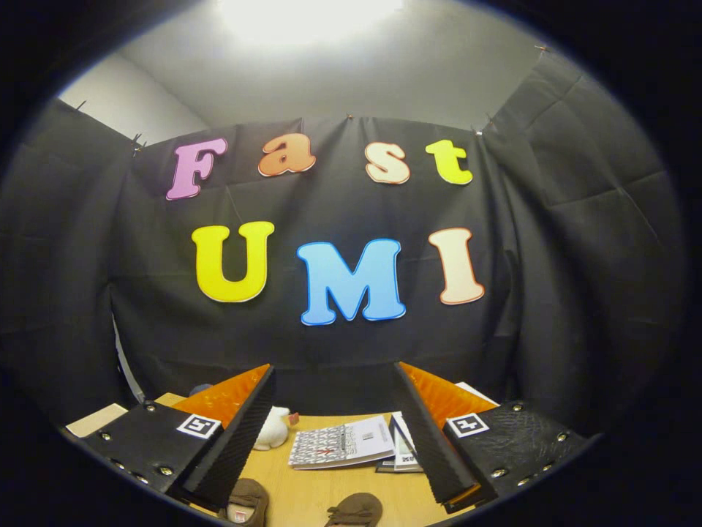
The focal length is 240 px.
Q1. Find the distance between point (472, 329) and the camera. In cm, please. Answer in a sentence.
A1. Relative to the camera, point (472, 329) sits at a depth of 80.9 cm.

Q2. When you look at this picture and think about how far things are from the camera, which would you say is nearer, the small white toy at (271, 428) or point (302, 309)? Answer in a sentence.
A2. Between the small white toy at (271, 428) and point (302, 309), the one that comes first in depth is the small white toy at (271, 428).

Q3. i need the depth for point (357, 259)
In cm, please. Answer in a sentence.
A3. Looking through the camera, point (357, 259) is about 85.0 cm away.

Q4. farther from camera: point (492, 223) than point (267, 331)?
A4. Yes.

